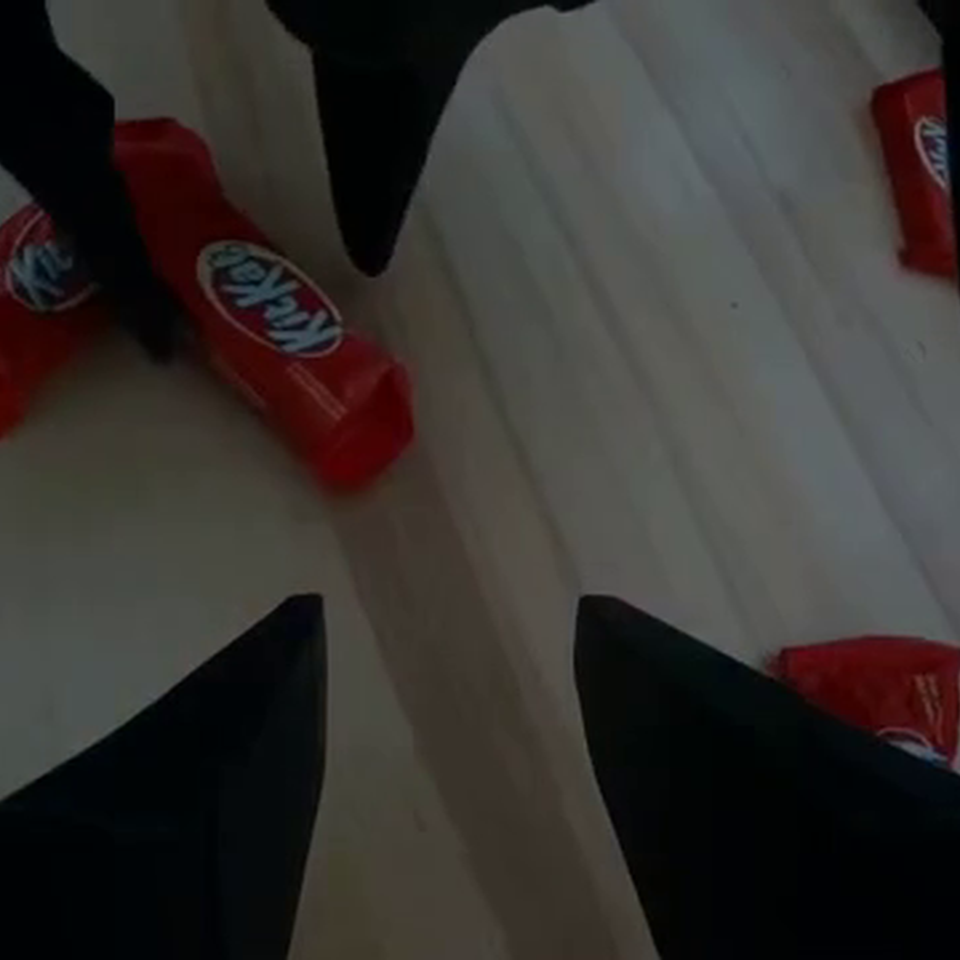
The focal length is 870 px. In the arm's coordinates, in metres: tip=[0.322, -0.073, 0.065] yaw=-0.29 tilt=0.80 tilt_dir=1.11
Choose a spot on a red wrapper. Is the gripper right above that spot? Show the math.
Red wrapper: pixel (908, 105)
Spot straight below the gripper: (369, 729)
Gap right in the picture ≈ 0.175 m
Gap up in the picture ≈ 0.201 m
Picture right, in the arm's axes = (cos(yaw), sin(yaw)) = (cos(-0.29), sin(-0.29)) = (0.958, -0.286)
Picture up, in the arm's axes = (-sin(yaw), cos(yaw)) = (0.286, 0.958)
Move = gap right × picture right + gap up × picture up = 0.175 × (0.958, -0.286) + 0.201 × (0.286, 0.958) = (0.225, 0.143) m
New position = tip + move = (0.322, -0.073) + (0.225, 0.143) = (0.547, 0.070) m
Length of the move = √(0.225² + 0.143²) = 0.267 m
Lined up (within 0.02 m)? 0.267 ≥ 0.02, so no
